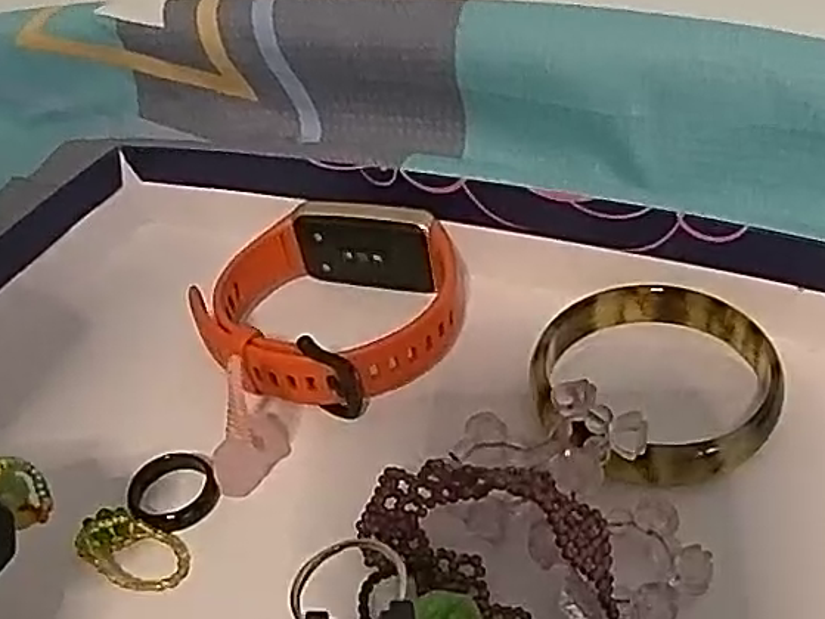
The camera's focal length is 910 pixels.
**Question:** A graduated filter darkens the photo progressively toward its bottom edge. Which of the orange watch or the small green bead at pixel (446, 616) gets darkened more?
**Answer:** The small green bead.

**Question:** For a time-of-flight sensor at the lens, would the small green bead at pixel (446, 616) or the orange watch return its echo earlier? Answer the small green bead at pixel (446, 616) or the orange watch.
**Answer:** The small green bead.

